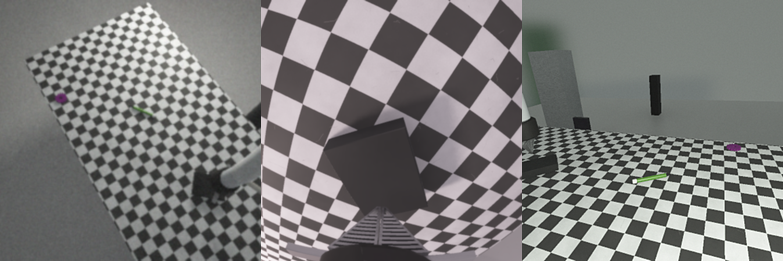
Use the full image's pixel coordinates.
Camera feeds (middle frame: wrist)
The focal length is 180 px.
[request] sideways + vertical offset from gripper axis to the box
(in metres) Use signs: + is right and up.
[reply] [-0.004, +0.014]
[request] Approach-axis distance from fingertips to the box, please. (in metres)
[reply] 0.037
